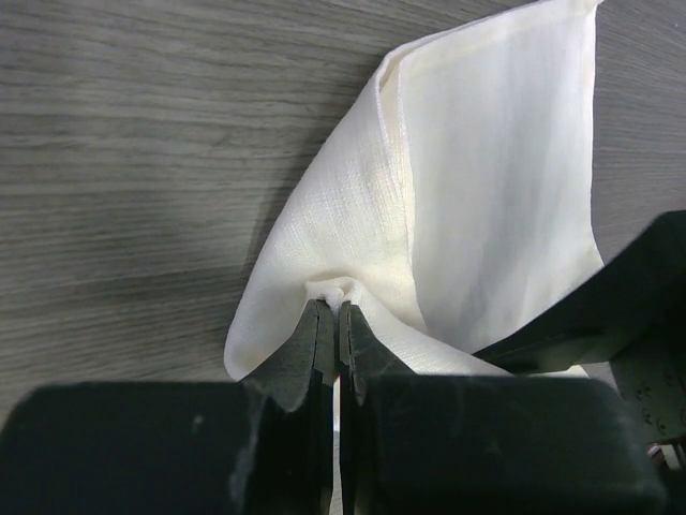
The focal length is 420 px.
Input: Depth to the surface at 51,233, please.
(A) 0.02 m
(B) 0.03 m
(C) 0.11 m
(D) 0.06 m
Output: C
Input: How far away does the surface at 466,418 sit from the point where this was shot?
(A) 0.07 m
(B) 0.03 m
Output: B
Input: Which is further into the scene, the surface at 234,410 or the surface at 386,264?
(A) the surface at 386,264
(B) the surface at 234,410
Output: A
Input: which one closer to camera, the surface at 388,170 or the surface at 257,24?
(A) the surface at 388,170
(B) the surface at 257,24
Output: B
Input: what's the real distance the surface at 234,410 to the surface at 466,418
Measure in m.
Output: 0.02 m
